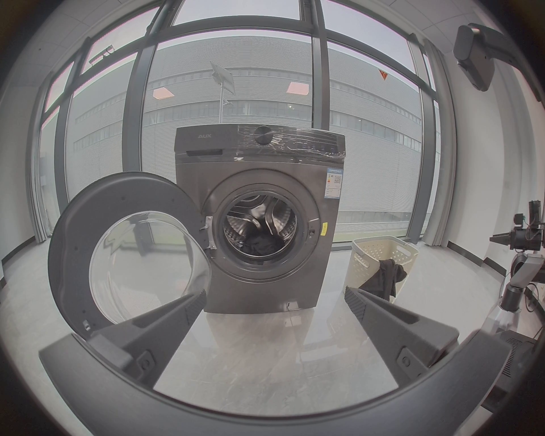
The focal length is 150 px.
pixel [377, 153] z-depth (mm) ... 1114
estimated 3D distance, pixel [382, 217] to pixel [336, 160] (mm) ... 1312
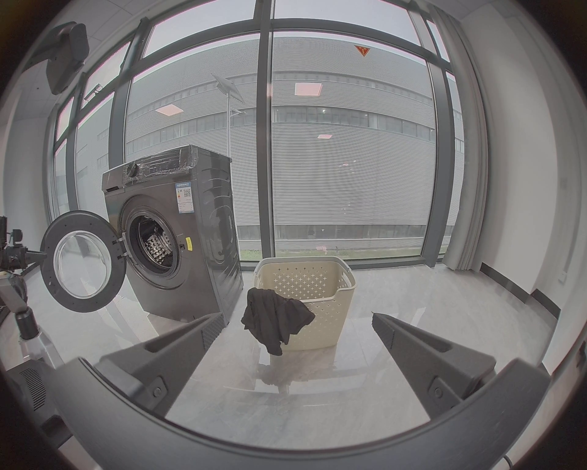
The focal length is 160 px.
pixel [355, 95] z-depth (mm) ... 855
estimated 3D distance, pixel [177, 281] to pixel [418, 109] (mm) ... 2010
